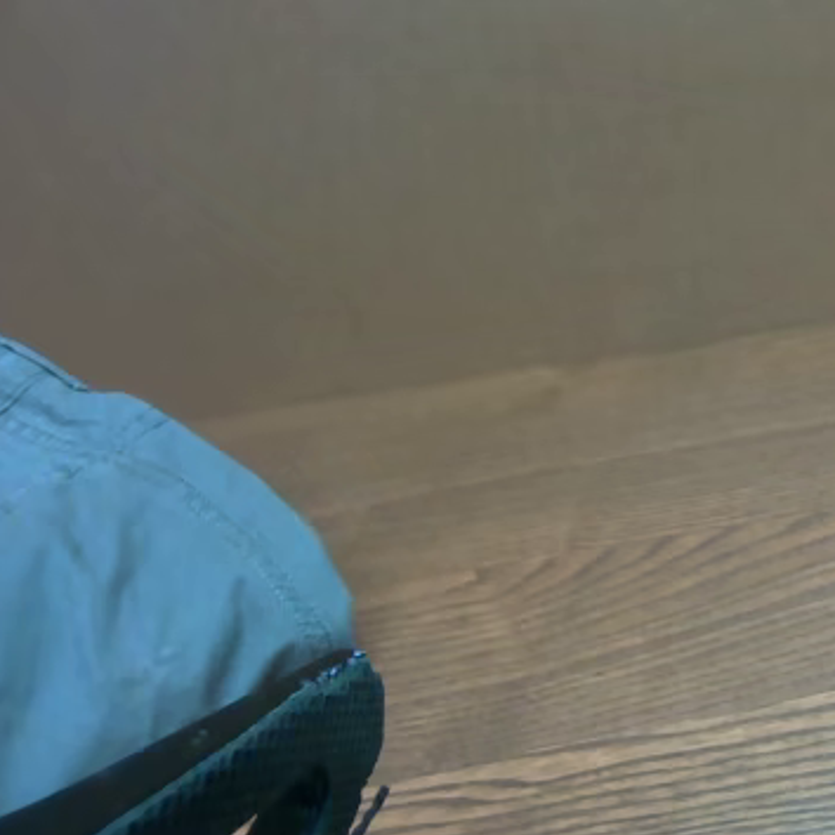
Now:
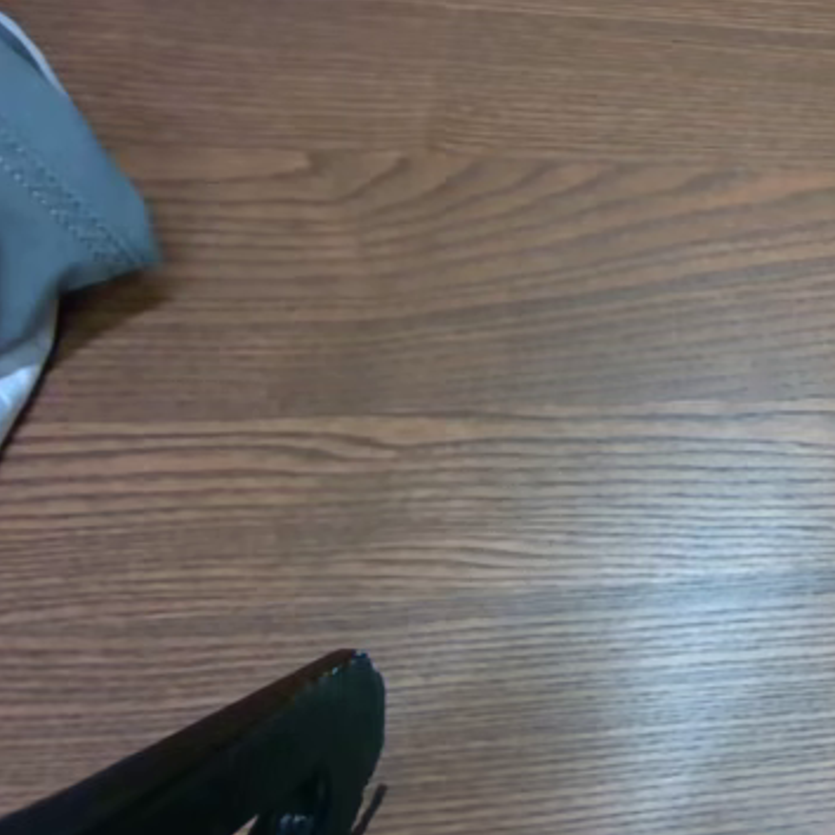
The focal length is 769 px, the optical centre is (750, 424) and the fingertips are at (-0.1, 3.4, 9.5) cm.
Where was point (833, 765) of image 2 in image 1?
out of view
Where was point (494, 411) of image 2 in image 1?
[633, 735]
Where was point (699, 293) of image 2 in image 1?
[816, 604]
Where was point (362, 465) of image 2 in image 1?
[505, 806]
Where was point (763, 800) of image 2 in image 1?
out of view
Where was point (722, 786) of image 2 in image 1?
out of view
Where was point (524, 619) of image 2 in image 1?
out of view
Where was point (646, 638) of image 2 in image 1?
out of view
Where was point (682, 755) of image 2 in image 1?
out of view
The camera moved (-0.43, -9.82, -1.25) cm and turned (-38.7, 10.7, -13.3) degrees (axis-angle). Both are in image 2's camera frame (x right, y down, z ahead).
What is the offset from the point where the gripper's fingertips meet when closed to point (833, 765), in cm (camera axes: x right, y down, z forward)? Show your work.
Match in image 1: out of view, so can't triangulate
Estimated depth ≈ 27.6 cm
Right of the camera = (x - centre x) · depth / focal length = (833 - 750) · 27.6 / 769 = 3.0 cm
Down from the camera = (y - centre y) · depth / focal length = (765 - 424) · 27.6 / 769 = 12.2 cm
Offset = (right, down, depth) - fingertips = (3.0, 12.2, 27.6) - (-0.1, 3.4, 9.5) = (3.1, 8.8, 18.1) cm
Between the fingers? no
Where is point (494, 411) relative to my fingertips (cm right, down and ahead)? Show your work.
Match in image 1: (633, 735)
Lens distortion: small
Without the rotation = (633, 735) rotated by (38.7, -10.7, 13.3) degrees = (471, 143)
Shift in y = 143 - 411 = -268 px
Pixels from centre = 143 - 424 = -281 px
Depth = (focal length · move down - pixels from centre · move ahead) / shift = (769 · (-9.82) - (-281) · (-1.25)) / (-268) = (-7551.58 - 351.25) / (-268) = -7902.83 / (-268) = 29.5 cm
Right of the camera = (x - centre x) · depth / focal length = (494 - 750) · 29.5 / 769 = -9.8 cm
Down from the camera = (y - centre y) · depth / focal length = (411 - 424) · 29.5 / 769 = -0.5 cm
Offset = (right, down, depth) - fingertips = (-9.8, -0.5, 29.5) - (-0.1, 3.4, 9.5) = (-9.7, -3.9, 20.0) cm
Between the fingers? no
